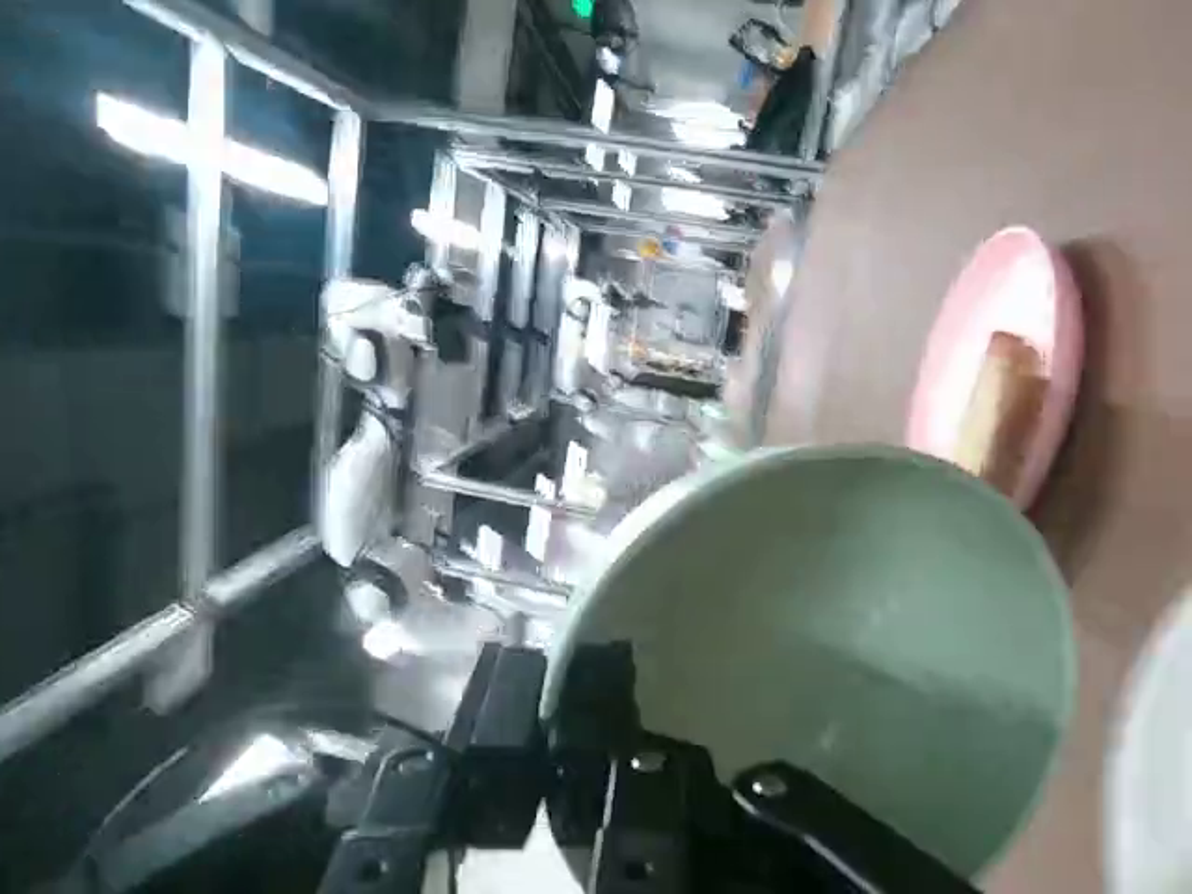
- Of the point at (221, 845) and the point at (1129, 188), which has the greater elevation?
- It's the point at (221, 845).
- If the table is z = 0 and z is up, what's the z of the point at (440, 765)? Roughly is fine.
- It's 8 inches up.
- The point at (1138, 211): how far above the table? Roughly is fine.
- Its height is 0 inches.
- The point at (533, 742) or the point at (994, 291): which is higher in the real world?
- The point at (533, 742) is higher.
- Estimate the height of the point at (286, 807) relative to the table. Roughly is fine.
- It's 9 inches up.
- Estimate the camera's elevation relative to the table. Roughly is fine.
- The camera is at 7 inches.
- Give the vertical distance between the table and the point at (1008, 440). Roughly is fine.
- It's 2 inches up.
